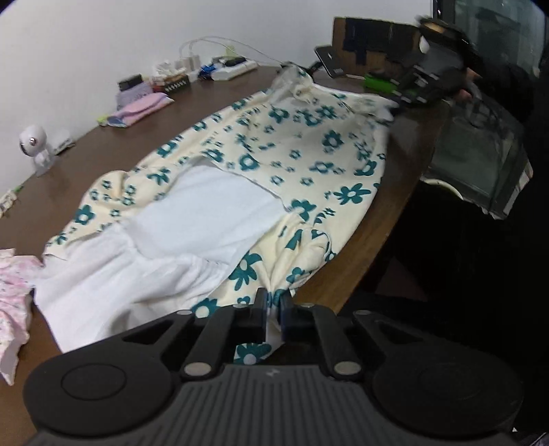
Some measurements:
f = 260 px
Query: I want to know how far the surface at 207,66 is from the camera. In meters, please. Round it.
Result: about 0.67 meters
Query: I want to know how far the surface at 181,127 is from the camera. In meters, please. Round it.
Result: about 0.42 meters
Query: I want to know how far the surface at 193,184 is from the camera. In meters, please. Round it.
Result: about 0.28 meters
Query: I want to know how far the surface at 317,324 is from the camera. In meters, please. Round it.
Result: about 0.09 meters
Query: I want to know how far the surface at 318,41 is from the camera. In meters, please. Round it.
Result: about 1.04 meters
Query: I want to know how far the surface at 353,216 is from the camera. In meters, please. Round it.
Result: about 0.23 meters
